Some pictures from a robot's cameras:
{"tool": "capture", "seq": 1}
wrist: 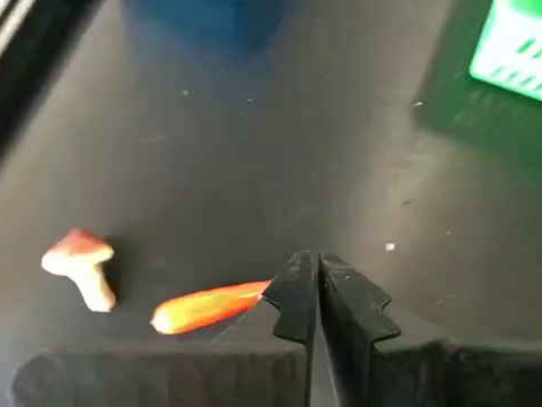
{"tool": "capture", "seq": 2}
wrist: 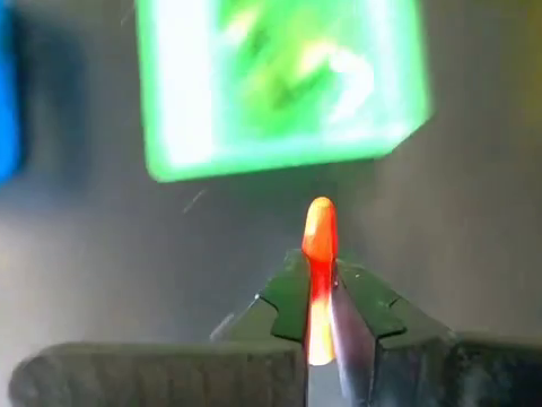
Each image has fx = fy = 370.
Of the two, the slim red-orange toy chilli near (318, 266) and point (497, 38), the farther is point (497, 38).
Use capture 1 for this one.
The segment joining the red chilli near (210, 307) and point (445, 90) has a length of 6.0 inches.
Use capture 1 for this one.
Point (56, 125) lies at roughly 7.6 inches from the camera.
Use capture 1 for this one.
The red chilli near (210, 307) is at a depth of 6.1 inches.
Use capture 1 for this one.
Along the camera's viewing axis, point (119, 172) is 7.2 inches out.
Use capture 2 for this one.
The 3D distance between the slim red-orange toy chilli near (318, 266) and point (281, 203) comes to 4.4 inches.
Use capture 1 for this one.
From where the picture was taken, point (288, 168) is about 7.0 inches away.
